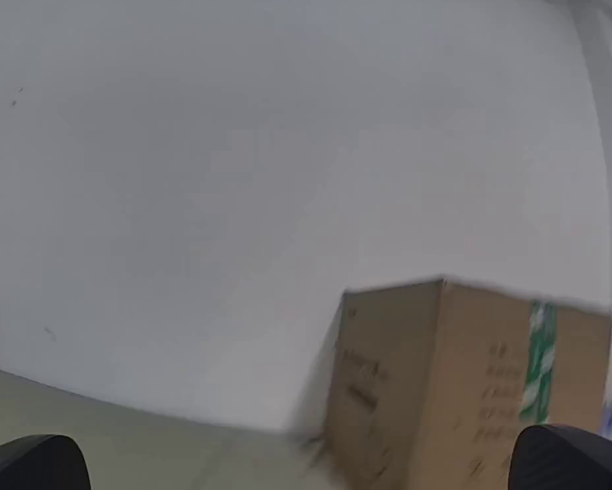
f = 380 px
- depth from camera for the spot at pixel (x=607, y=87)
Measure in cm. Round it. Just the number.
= 162
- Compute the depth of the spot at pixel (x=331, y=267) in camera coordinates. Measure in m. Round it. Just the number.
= 1.23
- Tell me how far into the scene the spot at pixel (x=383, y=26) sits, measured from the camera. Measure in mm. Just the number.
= 1457
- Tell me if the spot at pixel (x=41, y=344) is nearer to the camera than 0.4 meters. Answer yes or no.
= No.
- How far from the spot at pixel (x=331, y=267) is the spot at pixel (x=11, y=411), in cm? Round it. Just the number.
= 103
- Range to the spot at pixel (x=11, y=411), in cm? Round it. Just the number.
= 67
